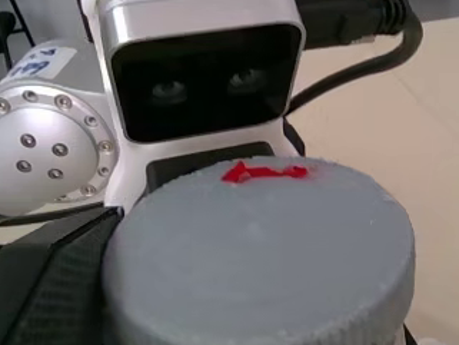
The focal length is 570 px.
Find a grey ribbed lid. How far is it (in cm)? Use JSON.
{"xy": [252, 288], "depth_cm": 7.1}
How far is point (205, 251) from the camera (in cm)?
8.0
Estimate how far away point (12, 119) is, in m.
0.20
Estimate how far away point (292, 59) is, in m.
0.12
